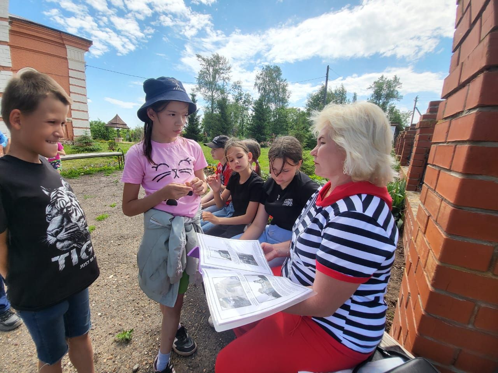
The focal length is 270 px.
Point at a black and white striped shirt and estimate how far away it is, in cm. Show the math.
Position in the image: (348, 260)
Opposite edges: (337, 200), (363, 352)
Span in pixels = sqrt((363 - 337)**2 + (352 - 200)**2) = 154 px
Actual span ~ 52.8 cm
Distance = focal length * actual span / span in pixels = 270 * 52.8 / 154 = 92.6 cm
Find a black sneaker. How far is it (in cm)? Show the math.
Position in the image: (183, 343)
Opposite edges: (179, 328), (188, 355)
Span in pixels = sqrt((188 - 179)**2 + (355 - 328)**2) = 28 px
Actual span ~ 16.1 cm
Distance = focal length * actual span / span in pixels = 270 * 16.1 / 28 = 155.2 cm
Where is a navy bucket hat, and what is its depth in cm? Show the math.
Position in the image: (163, 94)
Opposite edges: (145, 97), (185, 91)
Span in pixels = sqrt((185 - 145)**2 + (97 - 91)**2) = 40 px
Actual span ~ 19.1 cm
Distance = focal length * actual span / span in pixels = 270 * 19.1 / 40 = 128.9 cm
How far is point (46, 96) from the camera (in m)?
1.051
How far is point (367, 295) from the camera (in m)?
0.920
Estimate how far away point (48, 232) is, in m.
1.052
